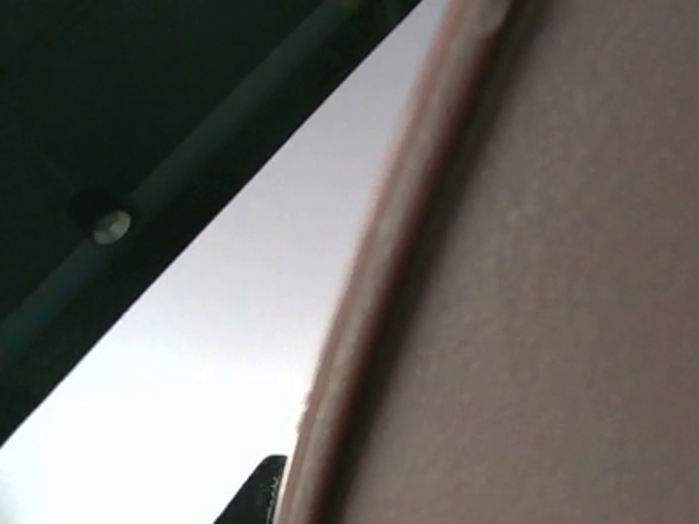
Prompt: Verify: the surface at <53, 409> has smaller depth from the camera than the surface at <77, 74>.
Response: Yes

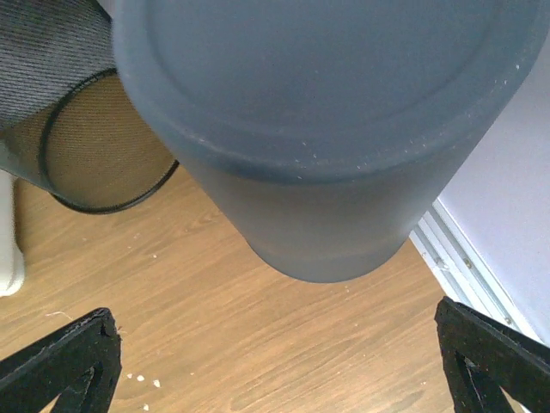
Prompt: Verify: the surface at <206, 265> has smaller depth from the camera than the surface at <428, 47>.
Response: No

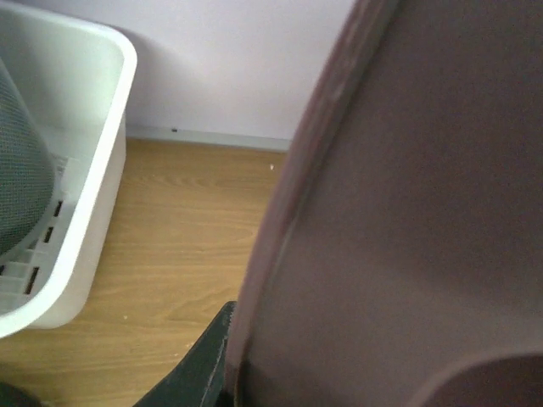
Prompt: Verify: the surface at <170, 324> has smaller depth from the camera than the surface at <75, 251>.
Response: No

